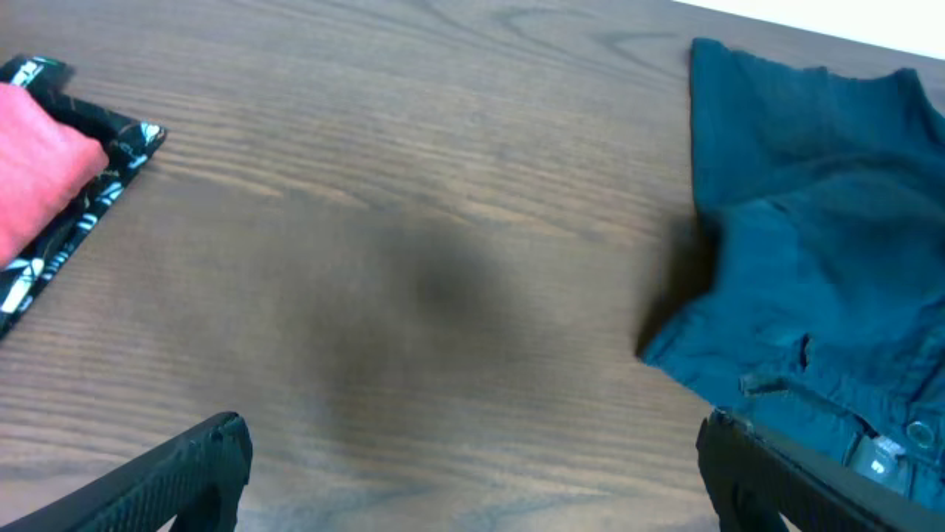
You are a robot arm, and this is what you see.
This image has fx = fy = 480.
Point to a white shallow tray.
Not in this picture
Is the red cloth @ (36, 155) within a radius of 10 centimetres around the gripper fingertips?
No
